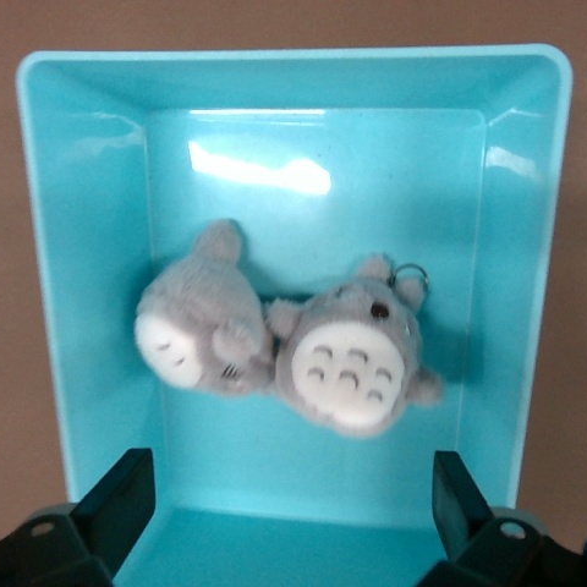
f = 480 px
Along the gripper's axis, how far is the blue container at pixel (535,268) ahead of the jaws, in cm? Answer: 6.0 cm.
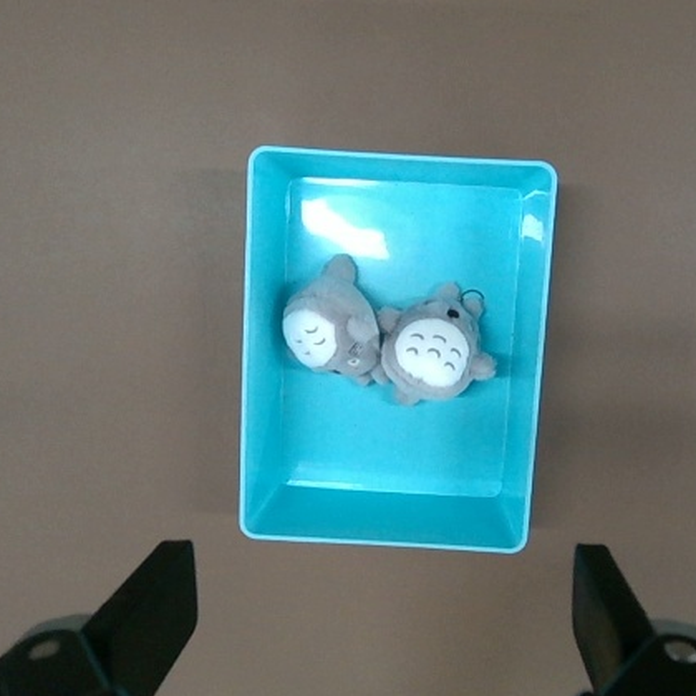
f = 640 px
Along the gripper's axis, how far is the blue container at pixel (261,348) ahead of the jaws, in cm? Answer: 39.2 cm.
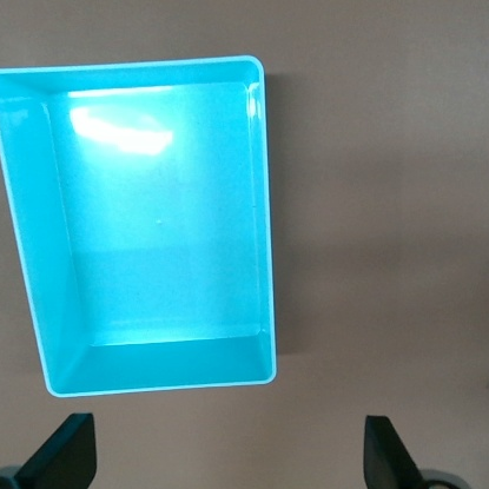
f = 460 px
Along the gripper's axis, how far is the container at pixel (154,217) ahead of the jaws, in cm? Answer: 37.6 cm.
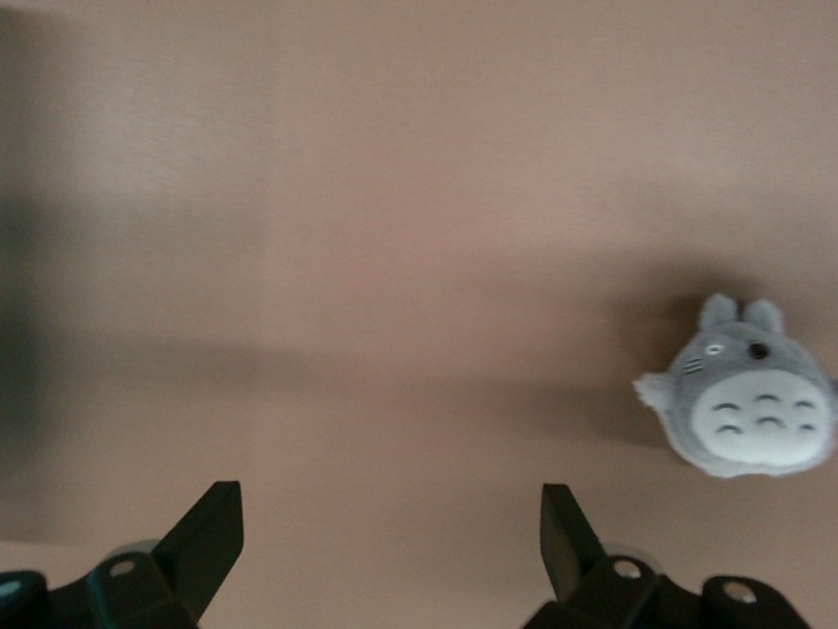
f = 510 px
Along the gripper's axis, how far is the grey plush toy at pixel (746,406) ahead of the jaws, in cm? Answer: 12.0 cm.
